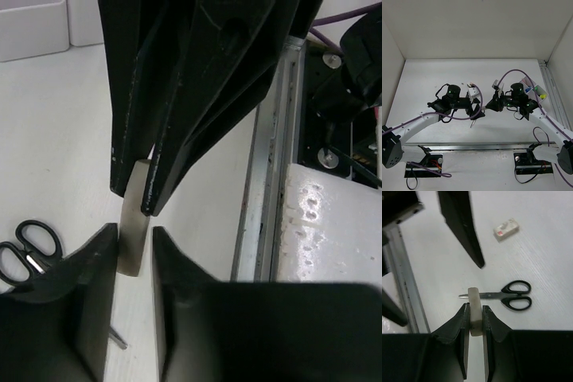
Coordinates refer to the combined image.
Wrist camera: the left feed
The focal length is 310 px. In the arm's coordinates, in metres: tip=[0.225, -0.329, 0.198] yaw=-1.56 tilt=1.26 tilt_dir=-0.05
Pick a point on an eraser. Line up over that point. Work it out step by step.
Eraser: at (131, 243)
Going straight down, the gripper lands at: (134, 231)
Gap right in the image ≈ -0.002 m
Gap up in the image ≈ -0.008 m
Image right, in the arm's axes = (cos(yaw), sin(yaw)) = (cos(-1.56), sin(-1.56)) = (0.011, -1.000)
Image up, in the arm's axes = (-sin(yaw), cos(yaw)) = (1.000, 0.011)
Move = gap right · image right + gap up · image up = -0.002 · (0.011, -1.000) + (-0.008) · (1.000, 0.011) = (-0.008, 0.002) m
New position = tip + move = (0.225, -0.329) + (-0.008, 0.002) = (0.217, -0.327) m
Length of the move = √((-0.008)² + 0.002²) = 0.008 m
Lined up before the move (within 0.02 m)? 0.008 < 0.02, so yes
